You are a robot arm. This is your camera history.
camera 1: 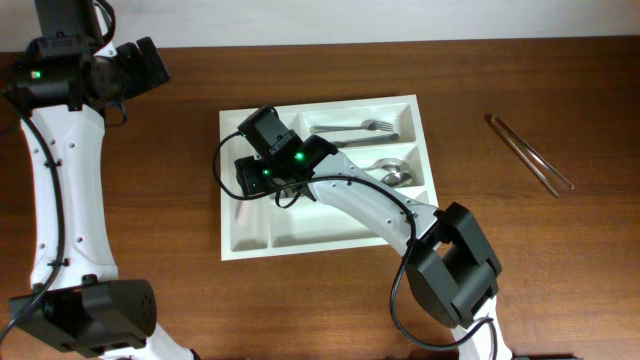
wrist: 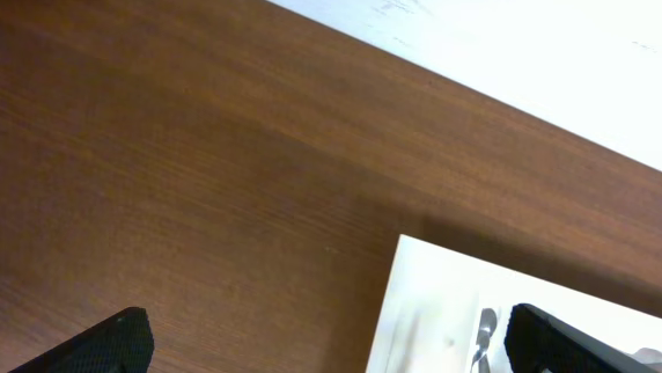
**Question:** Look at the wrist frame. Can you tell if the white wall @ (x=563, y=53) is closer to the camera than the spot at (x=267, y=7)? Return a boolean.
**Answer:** True

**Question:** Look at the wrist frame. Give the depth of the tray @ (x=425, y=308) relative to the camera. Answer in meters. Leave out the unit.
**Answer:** 0.396

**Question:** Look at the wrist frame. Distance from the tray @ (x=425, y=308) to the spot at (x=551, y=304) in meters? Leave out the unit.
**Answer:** 0.124

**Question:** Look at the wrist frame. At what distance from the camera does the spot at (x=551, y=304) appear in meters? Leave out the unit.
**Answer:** 0.372

